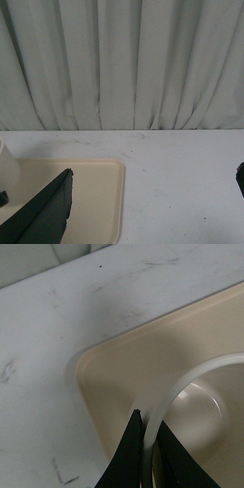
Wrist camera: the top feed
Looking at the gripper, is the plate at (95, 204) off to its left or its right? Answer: For the plate at (95, 204), it's left.
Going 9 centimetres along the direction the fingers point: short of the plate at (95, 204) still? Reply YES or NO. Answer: YES.
